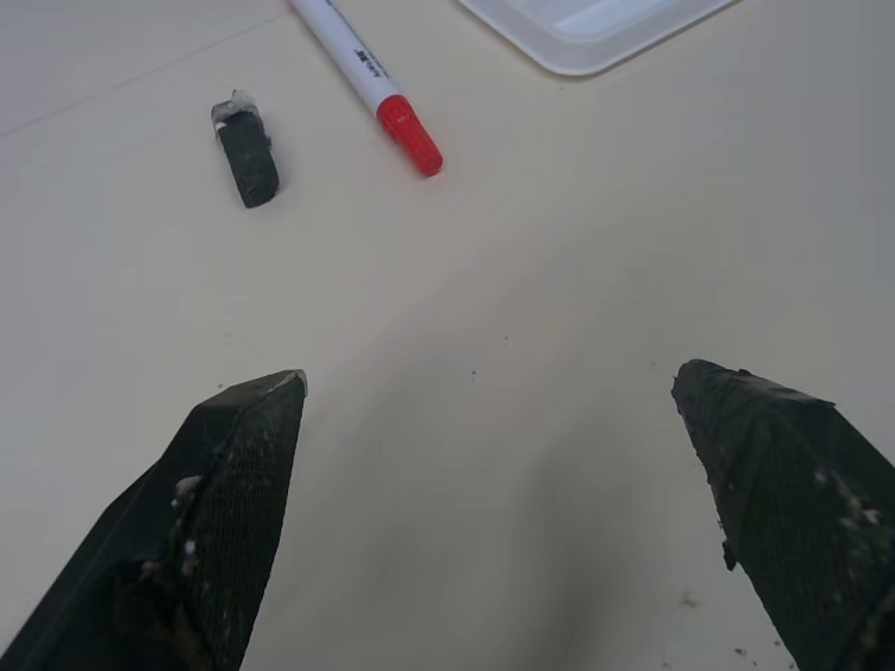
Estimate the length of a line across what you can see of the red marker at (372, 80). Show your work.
Real span ~ 1.4 cm
Endpoints: (357, 92), (385, 71)
Span in pixels = sqrt((385 - 357)**2 + (92 - 71)**2) = 35 px
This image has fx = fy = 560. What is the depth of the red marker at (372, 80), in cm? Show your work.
Distance = focal length * real span / span in pixels = 560 * 1.4 / 35 = 22.4 cm
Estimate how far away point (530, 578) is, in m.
0.135
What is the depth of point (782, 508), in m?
0.071
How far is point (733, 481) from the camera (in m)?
0.083
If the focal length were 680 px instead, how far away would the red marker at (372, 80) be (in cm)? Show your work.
Distance = focal length * real span / span in pixels = 680 * 1.4 / 35 = 27.2 cm
